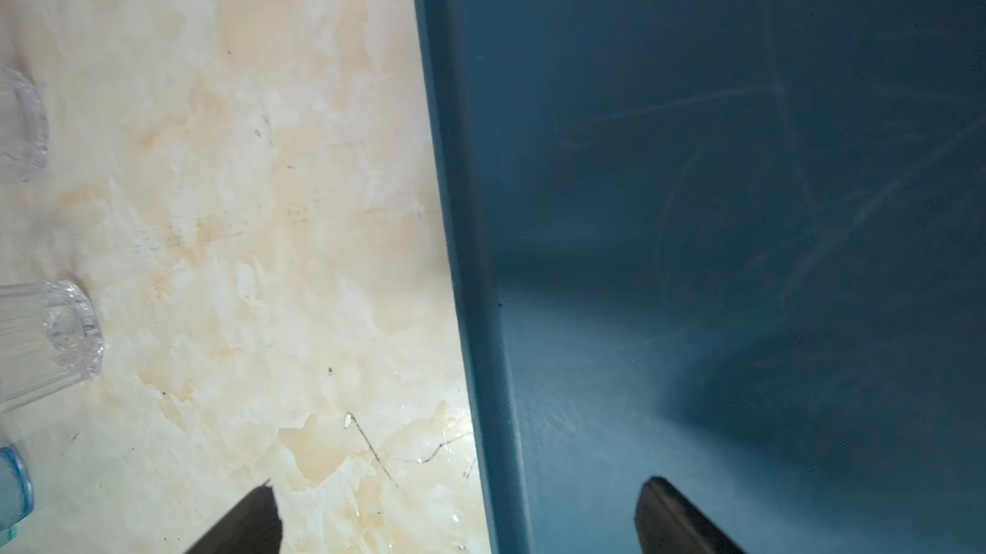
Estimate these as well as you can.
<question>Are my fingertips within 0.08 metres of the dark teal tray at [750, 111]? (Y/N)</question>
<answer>N.</answer>
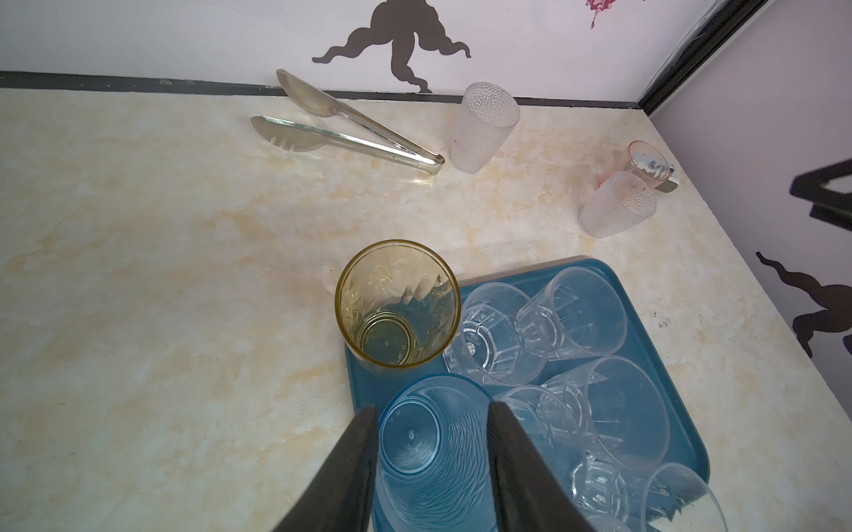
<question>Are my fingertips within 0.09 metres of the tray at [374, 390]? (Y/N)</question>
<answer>N.</answer>
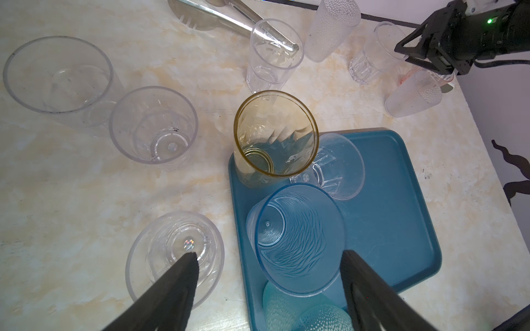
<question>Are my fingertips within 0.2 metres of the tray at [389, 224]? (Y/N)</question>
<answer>N.</answer>
